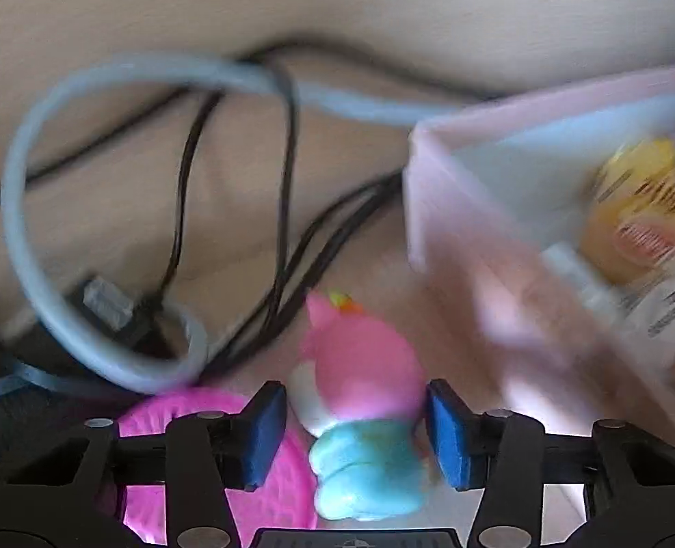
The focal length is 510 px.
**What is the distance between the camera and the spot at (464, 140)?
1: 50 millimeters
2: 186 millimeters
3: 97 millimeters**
2

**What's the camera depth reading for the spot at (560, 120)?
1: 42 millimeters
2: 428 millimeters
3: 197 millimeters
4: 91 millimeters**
3

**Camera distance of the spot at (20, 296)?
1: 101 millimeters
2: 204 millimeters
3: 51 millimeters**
2

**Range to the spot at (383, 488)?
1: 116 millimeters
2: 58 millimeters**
1

